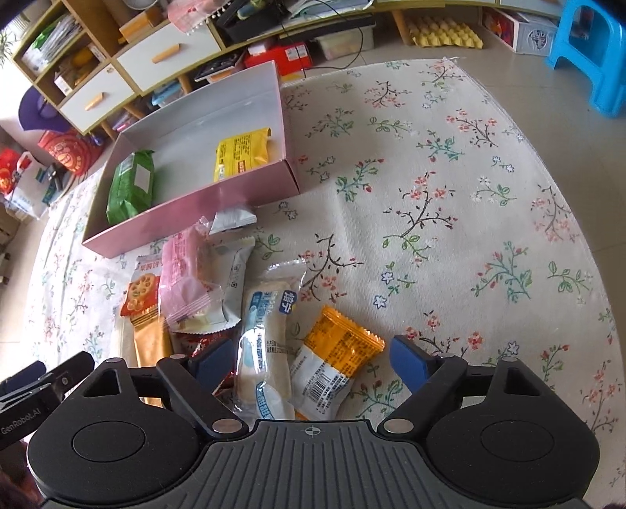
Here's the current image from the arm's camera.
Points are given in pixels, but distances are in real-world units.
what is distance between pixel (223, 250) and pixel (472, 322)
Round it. approx 0.19 m
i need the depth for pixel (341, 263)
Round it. It's roughly 0.21 m from the lens.
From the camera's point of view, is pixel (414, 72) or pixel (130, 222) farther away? Pixel (414, 72) is more distant.
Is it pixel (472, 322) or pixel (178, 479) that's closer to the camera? Pixel (178, 479), by the look of it.
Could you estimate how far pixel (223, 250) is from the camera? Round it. Roughly 0.22 m.
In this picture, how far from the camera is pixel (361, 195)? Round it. About 0.23 m from the camera.
